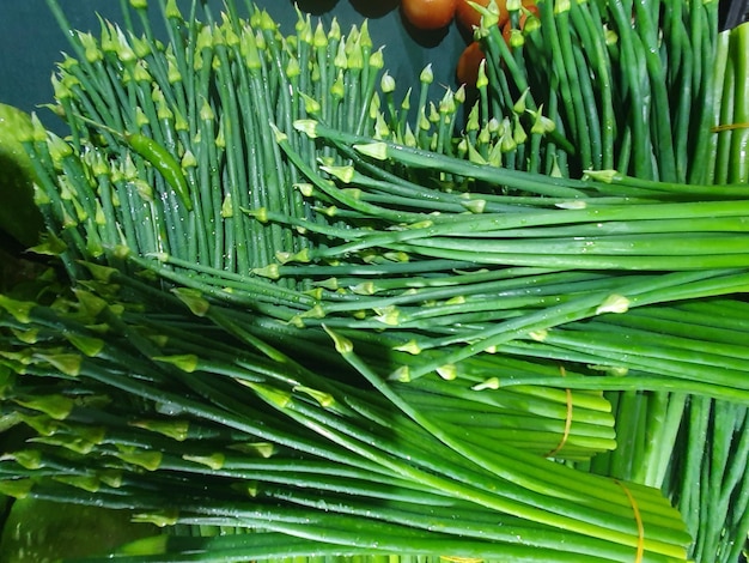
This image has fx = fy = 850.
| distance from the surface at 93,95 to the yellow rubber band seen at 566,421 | 31.1cm |
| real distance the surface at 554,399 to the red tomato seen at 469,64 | 31.1cm |
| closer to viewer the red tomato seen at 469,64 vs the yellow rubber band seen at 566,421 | the yellow rubber band |
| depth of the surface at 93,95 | 47.3cm |
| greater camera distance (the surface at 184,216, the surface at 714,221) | the surface at 184,216 |
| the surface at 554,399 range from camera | 43.9cm |
